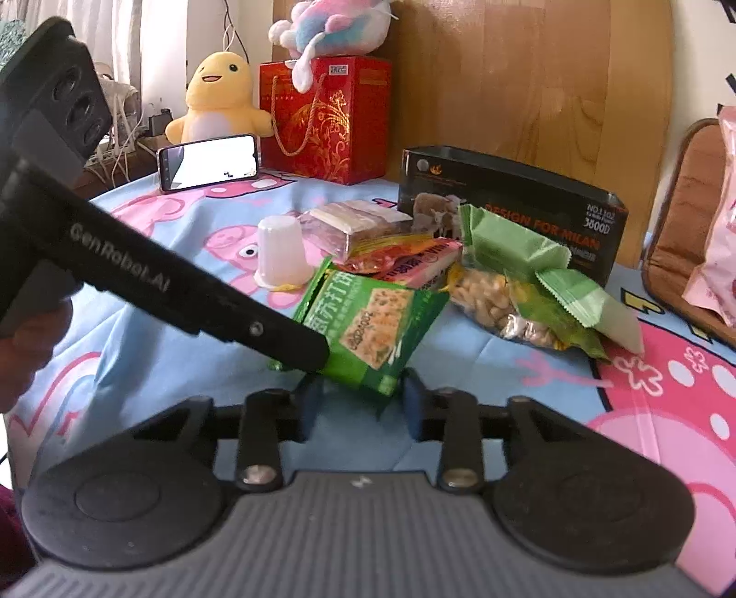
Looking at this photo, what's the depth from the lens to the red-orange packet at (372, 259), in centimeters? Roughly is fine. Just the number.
22
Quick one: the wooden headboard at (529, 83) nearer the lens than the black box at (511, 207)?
Nope
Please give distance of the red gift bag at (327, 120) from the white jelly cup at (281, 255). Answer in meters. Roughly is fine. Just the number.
0.32
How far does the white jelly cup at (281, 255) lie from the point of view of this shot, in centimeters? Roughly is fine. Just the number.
23
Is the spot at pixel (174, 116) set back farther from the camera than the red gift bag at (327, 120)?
Yep
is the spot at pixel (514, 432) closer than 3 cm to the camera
Nope
